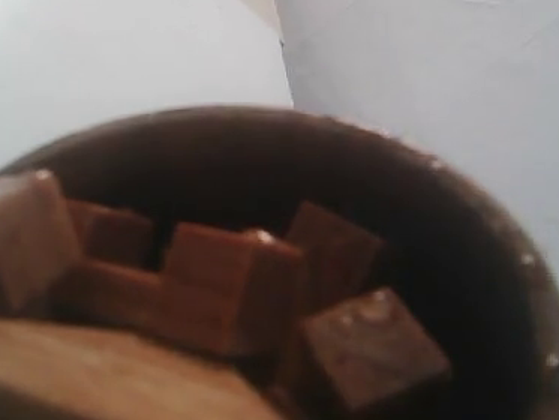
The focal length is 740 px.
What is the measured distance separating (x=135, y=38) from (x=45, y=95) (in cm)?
19.4

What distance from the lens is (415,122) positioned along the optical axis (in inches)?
32.69

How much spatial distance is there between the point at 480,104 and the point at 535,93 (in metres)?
0.06

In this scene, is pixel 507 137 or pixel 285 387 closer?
pixel 285 387

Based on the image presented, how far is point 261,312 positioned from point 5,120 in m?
0.42

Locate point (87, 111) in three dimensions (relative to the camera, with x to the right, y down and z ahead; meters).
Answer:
(-0.146, -0.075, 0.553)

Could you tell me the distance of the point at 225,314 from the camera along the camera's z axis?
0.09 meters

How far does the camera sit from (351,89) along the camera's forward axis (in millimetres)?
932

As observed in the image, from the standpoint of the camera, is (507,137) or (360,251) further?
(507,137)

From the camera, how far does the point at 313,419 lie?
0.09 m

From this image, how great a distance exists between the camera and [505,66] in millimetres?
786

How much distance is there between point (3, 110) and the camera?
0.47 m

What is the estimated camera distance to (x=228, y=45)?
0.90 m

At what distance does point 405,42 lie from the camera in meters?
0.91

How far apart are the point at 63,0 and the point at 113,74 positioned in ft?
0.25

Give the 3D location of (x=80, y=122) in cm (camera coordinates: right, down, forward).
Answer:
(-14.7, -6.5, 53.6)

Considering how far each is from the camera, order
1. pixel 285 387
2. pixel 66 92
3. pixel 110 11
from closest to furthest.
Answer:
pixel 285 387
pixel 66 92
pixel 110 11
